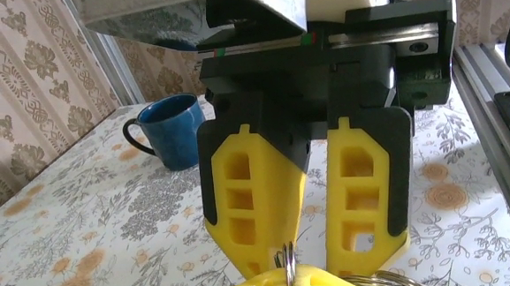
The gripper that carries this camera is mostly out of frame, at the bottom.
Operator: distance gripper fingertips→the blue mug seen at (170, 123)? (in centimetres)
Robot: 39.9 cm.
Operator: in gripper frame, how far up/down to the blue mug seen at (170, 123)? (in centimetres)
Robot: Down: 8.4 cm.
